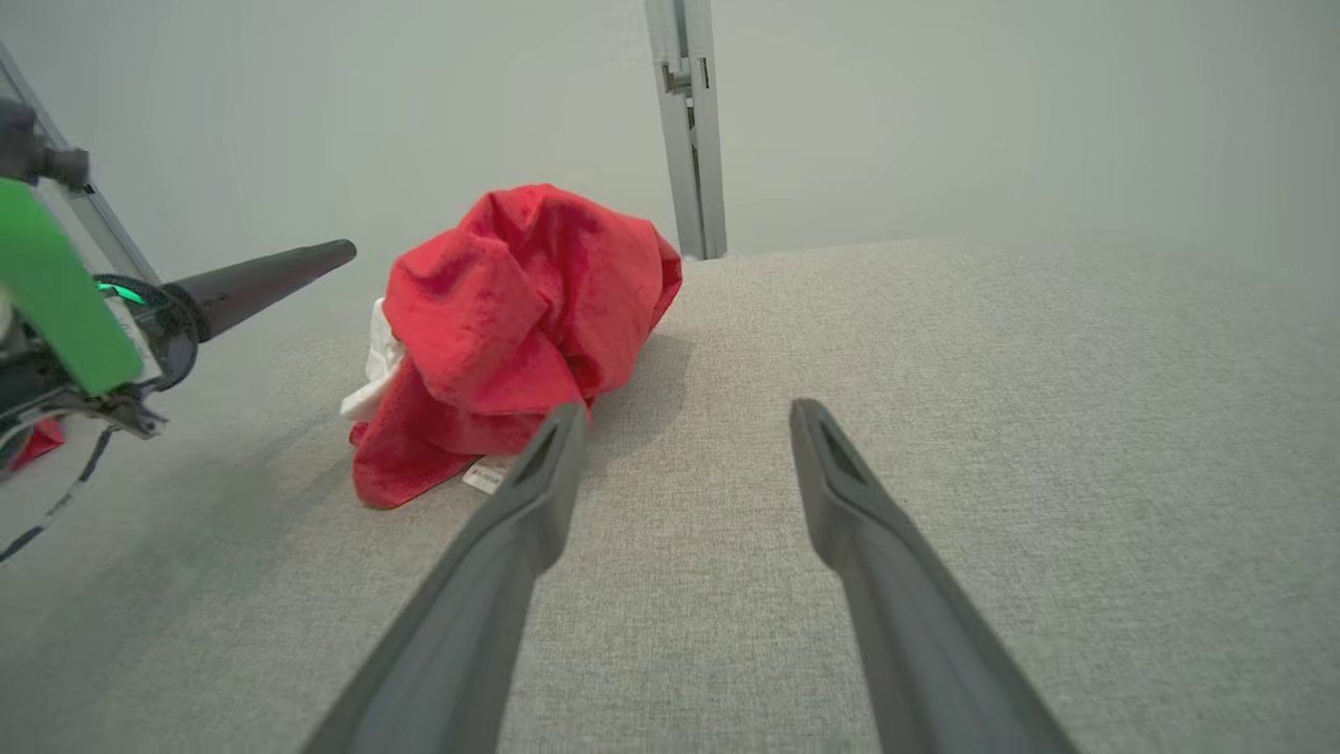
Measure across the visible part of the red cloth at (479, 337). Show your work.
Physical size ≈ 14.3 cm
Edge pixels: (383, 400), (652, 226)
Size in pixels = √((652 − 383)² + (400 − 226)²) = 320 px
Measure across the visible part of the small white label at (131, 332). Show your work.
Physical size ≈ 3.2 cm
Edge pixels: (119, 297), (149, 379)
Size in pixels = √((149 − 119)² + (379 − 297)²) = 87 px
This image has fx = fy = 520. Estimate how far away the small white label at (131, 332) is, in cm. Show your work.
Depth = focal length × physical size ÷ size in pixels = 520 × 3.2 ÷ 87 = 19.1 cm
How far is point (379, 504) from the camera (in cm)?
24.2
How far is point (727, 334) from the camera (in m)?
0.329
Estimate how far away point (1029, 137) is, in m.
0.650
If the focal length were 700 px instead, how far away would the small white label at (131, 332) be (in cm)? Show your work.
Depth = focal length × physical size ÷ size in pixels = 700 × 3.2 ÷ 87 = 25.7 cm
